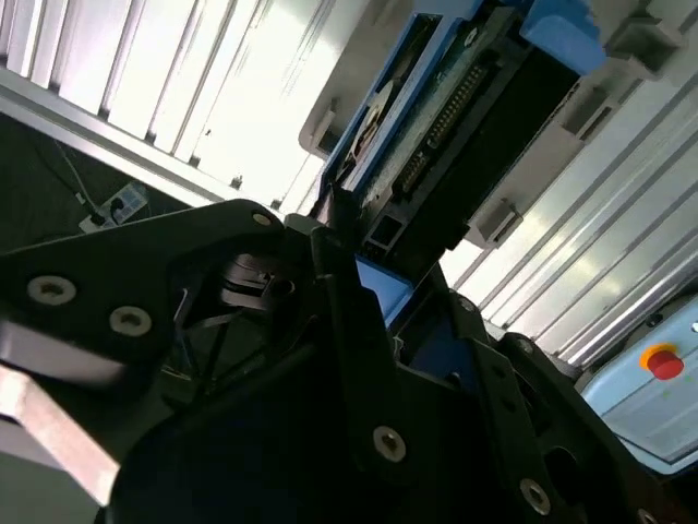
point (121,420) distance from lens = 63 mm.
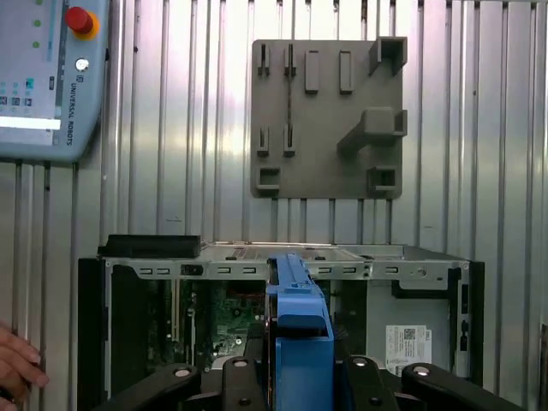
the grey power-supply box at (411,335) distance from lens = 313 mm.
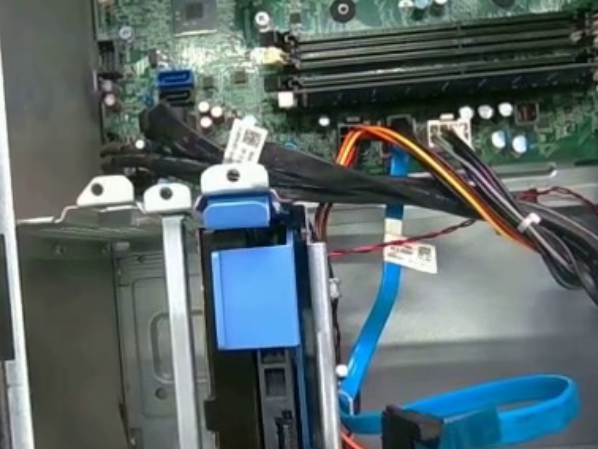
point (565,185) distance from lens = 310 mm.
